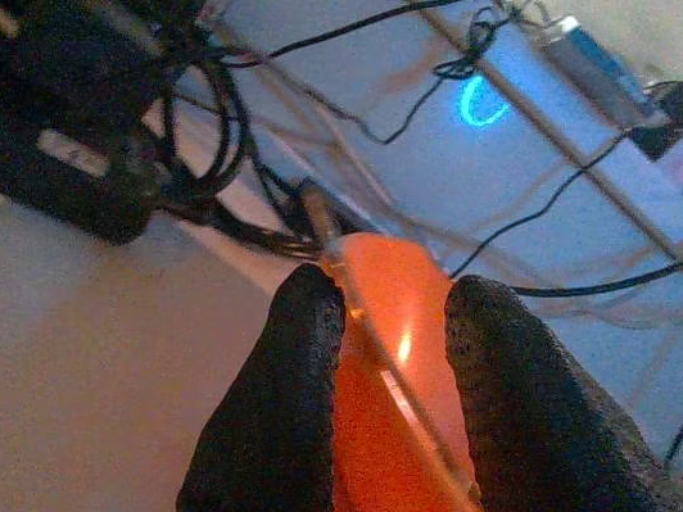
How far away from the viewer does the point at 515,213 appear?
466 mm

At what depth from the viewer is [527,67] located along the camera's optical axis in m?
0.419

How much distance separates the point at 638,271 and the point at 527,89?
20.3 cm

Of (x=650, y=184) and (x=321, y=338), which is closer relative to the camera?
(x=321, y=338)

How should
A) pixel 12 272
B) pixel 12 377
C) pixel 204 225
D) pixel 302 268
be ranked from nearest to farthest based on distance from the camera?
1. pixel 302 268
2. pixel 12 377
3. pixel 12 272
4. pixel 204 225

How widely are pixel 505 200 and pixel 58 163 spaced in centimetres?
37.3

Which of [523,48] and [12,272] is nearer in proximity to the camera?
[12,272]

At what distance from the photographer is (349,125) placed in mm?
449

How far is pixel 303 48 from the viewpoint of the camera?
430 millimetres

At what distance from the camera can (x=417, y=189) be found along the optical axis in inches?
18.31

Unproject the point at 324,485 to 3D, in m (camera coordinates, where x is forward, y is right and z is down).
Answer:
(0.063, -0.002, 0.028)

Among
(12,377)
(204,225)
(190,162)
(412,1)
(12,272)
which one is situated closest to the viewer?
(12,377)

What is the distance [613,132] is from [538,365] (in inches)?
16.79

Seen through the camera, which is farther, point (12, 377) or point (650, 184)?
point (650, 184)

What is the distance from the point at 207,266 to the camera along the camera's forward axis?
0.230 metres

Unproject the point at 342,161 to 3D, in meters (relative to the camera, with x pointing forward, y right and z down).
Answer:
(0.455, 0.001, -0.082)

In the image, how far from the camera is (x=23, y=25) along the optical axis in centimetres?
16.2

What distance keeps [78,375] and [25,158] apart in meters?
0.082

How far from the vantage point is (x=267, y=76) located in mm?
436

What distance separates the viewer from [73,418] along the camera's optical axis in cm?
12.9

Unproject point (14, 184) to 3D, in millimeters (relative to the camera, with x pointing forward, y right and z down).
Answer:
(175, -110, -24)

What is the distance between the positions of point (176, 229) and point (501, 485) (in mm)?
200

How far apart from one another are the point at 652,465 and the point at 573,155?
0.433 m
